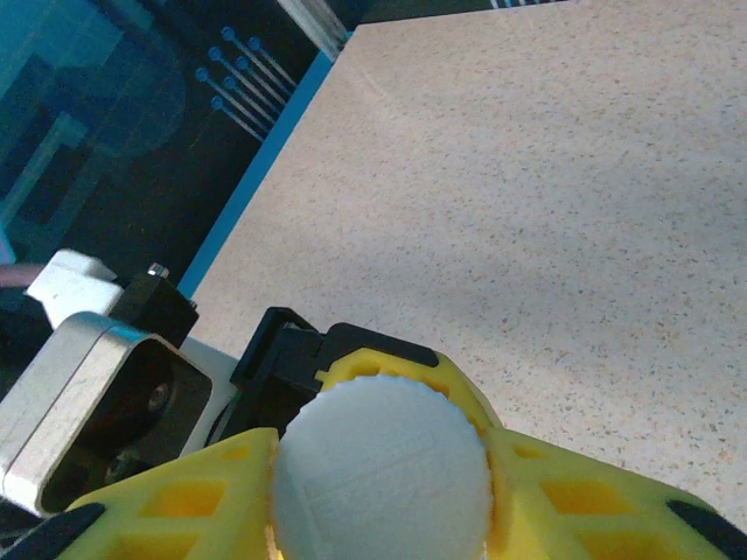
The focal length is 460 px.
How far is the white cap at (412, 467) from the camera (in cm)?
8.0
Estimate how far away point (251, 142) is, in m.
0.750
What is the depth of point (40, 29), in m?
0.530
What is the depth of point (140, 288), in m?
0.127
